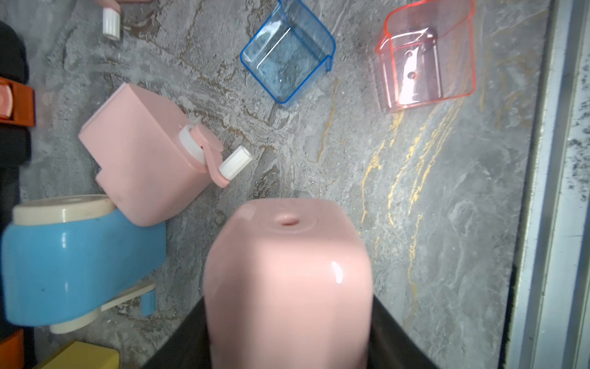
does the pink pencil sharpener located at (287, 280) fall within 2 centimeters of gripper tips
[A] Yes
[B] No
B
